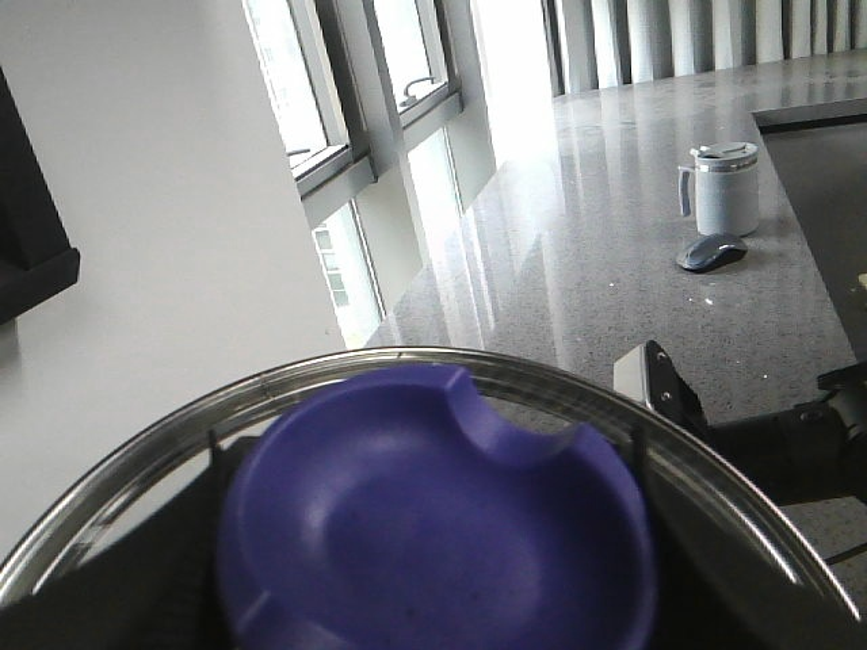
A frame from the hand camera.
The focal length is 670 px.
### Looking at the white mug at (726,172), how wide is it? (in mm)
124mm.

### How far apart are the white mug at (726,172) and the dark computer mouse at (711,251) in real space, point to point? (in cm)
12.2cm.

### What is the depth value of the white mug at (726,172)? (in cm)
98.9cm.

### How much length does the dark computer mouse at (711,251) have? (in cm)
9.3cm.

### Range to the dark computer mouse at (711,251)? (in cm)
96.9cm.

